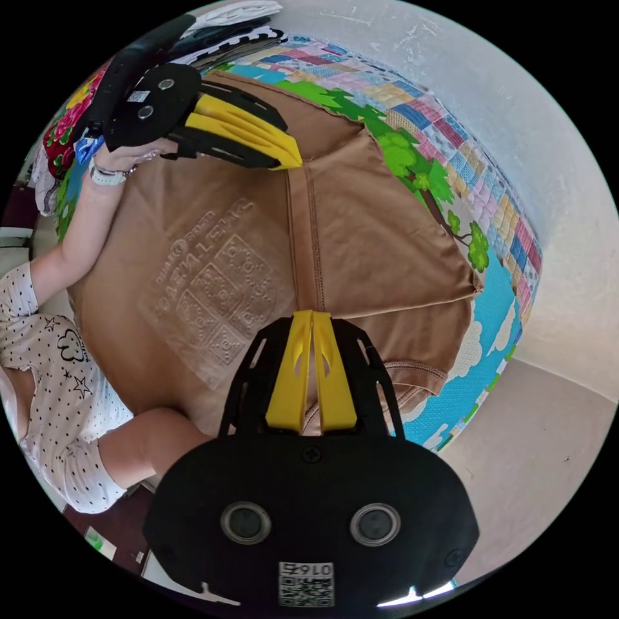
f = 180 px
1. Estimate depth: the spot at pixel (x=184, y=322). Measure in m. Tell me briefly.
From the lens, the spot at pixel (x=184, y=322) is about 0.24m away.
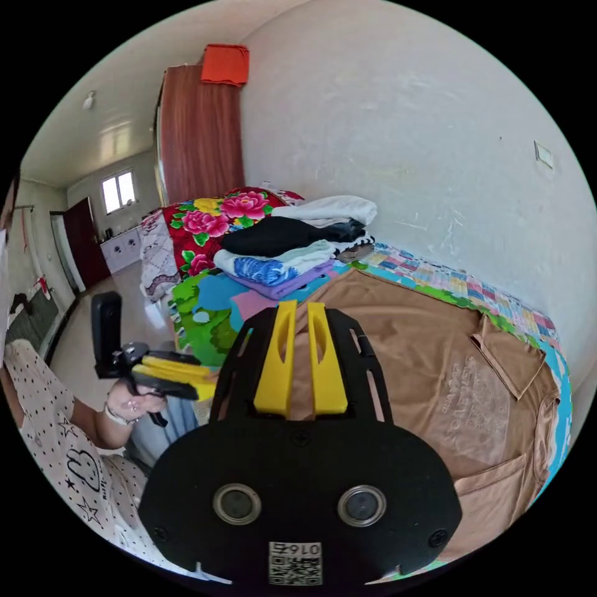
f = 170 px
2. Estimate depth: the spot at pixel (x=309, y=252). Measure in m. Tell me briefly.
From the lens, the spot at pixel (x=309, y=252) is about 0.63m away.
